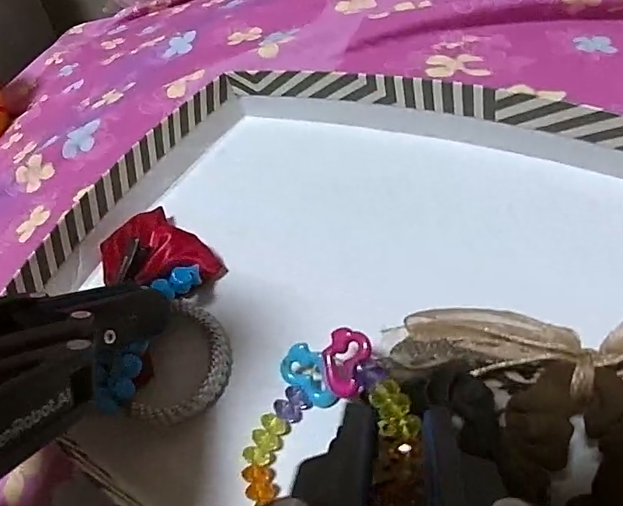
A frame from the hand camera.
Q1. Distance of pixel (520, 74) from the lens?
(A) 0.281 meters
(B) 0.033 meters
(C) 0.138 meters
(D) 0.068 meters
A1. A

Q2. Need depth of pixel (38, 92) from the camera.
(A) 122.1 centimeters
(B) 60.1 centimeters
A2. B

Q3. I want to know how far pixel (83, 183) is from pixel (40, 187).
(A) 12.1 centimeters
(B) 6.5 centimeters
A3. B

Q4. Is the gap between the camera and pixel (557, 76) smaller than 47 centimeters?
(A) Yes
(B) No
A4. A

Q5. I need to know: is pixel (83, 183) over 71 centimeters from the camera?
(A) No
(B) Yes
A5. A

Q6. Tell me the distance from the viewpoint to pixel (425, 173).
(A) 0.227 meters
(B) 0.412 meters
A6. A

